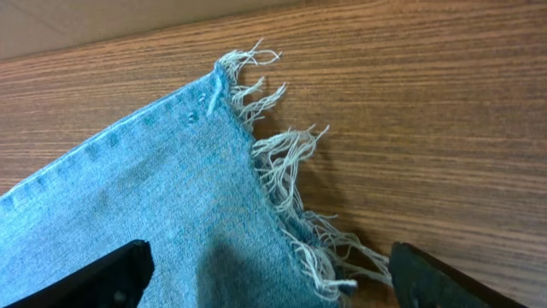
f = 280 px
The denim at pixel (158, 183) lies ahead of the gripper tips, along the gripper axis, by 2 in.
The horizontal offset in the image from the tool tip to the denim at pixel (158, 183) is 2 in left.
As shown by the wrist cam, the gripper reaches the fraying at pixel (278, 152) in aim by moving up.
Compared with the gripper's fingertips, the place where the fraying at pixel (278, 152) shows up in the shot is higher.
